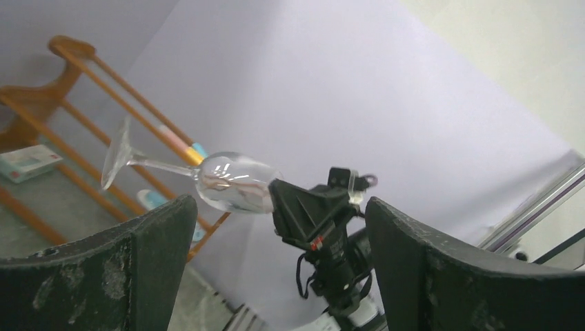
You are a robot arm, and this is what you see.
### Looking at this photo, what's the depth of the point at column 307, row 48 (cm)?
75.7

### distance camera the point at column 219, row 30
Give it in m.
0.793

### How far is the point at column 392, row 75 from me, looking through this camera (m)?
0.725

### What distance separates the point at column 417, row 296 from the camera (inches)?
3.4

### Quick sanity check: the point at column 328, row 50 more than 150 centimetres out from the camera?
nope

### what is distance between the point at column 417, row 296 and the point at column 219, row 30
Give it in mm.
845

